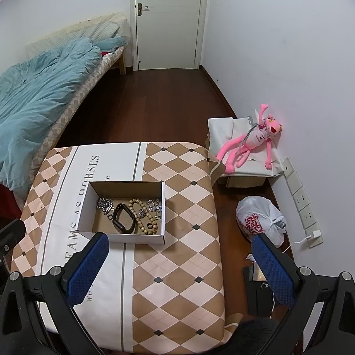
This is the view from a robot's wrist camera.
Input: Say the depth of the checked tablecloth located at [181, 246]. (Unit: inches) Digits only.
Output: 13.9
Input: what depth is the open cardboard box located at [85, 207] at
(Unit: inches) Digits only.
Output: 13.1
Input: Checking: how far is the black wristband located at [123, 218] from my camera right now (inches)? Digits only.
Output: 15.1
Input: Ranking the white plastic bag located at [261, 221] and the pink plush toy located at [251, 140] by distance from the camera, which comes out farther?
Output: pink plush toy
